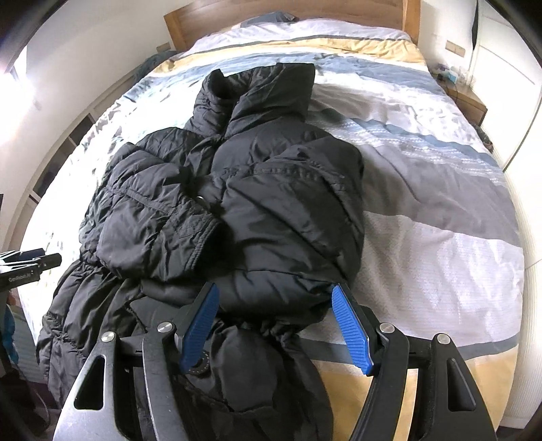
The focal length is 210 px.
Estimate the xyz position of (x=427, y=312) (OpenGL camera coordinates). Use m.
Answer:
(0.191, -0.101, -0.199)

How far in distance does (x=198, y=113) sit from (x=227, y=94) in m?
0.09

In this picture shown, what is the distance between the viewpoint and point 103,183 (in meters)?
0.29

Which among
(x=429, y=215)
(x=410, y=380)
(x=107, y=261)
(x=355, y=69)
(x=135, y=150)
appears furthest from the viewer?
(x=355, y=69)

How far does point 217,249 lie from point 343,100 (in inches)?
18.41

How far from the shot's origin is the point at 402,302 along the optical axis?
210 millimetres

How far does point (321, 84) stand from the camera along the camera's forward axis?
482 mm

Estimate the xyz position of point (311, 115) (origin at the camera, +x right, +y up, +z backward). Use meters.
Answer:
(0.076, 0.252, -0.396)

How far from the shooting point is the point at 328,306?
192 mm

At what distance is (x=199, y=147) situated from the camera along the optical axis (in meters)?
0.33

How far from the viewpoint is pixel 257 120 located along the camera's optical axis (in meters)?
0.34

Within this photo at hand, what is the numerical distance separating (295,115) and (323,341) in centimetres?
37.1

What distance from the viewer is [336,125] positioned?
14.57 inches

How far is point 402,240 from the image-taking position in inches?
9.63

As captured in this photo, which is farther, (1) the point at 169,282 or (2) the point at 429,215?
(2) the point at 429,215

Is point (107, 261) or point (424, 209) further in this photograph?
point (424, 209)

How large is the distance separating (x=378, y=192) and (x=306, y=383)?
0.878 feet

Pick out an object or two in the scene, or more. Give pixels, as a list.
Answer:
- wooden headboard (327, 10)
